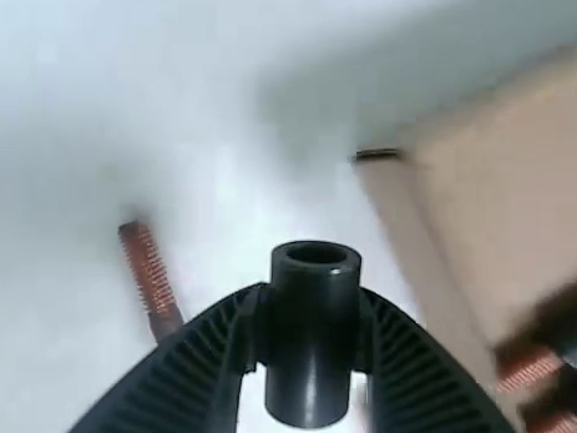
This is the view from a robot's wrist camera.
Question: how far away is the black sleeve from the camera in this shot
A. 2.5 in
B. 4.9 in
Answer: B

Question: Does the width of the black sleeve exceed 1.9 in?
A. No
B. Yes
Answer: A

